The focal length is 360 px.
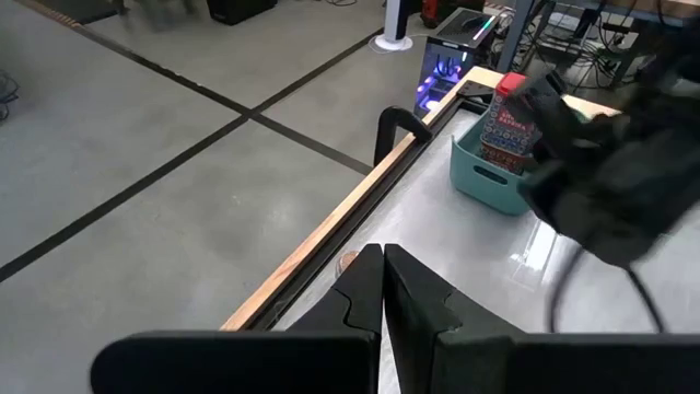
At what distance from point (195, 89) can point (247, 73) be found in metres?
0.361

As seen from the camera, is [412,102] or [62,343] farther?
[412,102]

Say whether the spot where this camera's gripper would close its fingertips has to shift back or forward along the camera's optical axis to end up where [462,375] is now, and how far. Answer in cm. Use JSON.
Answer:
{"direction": "back", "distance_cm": 6.0}

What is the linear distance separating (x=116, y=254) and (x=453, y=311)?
5.520 ft

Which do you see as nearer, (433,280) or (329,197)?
(433,280)

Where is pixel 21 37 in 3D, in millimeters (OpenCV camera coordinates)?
(-2541, -1246, 2700)

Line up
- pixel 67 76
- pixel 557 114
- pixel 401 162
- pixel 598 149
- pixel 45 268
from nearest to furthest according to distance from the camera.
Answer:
pixel 598 149 < pixel 557 114 < pixel 401 162 < pixel 45 268 < pixel 67 76

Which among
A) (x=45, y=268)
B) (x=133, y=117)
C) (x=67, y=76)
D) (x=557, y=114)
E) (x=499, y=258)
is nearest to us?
(x=557, y=114)

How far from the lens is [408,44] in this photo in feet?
8.886

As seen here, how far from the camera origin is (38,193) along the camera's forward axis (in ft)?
5.371

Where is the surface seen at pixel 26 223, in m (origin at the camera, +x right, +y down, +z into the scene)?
(-1.410, 0.103, 1.518)

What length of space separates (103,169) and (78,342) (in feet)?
2.973

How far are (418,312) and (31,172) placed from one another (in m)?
2.313

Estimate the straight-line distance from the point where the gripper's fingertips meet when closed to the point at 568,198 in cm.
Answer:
20.3

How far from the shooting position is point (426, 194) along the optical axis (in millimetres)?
511

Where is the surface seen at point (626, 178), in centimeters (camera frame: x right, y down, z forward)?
(15.5, -1.2, 19.8)

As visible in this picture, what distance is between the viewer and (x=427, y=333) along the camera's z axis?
0.063 meters

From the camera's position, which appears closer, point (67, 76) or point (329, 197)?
point (329, 197)

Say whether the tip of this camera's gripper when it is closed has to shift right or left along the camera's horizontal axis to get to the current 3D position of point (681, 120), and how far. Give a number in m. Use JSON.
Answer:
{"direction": "right", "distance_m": 0.180}

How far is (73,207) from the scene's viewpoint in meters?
1.585

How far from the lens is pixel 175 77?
2370 mm

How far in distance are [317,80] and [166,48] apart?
1249 mm

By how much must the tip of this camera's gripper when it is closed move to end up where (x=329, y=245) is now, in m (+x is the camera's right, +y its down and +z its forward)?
(-0.038, 0.037, 0.328)

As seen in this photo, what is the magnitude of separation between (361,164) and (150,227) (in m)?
1.008

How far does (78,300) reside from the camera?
129.0cm

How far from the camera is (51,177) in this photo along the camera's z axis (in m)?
1.705

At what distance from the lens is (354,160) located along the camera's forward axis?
6.027 feet
